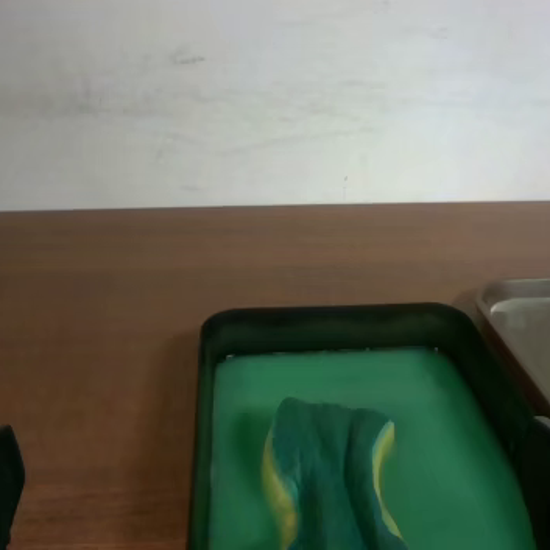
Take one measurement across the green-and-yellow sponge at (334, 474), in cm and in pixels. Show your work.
Actual size ≈ 6.0 cm
Endpoints: (262, 474), (379, 474)
Size in pixels = 379 − 262 = 117 px
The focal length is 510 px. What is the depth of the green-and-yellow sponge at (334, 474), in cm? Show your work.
Depth = focal length × actual size / size in pixels = 510 × 6.0 / 117 = 26.2 cm
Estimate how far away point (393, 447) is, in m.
0.300
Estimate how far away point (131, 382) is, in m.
0.355
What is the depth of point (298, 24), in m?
0.536
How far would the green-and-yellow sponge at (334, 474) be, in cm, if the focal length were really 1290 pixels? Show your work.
Depth = focal length × actual size / size in pixels = 1290 × 6.0 / 117 = 66.2 cm
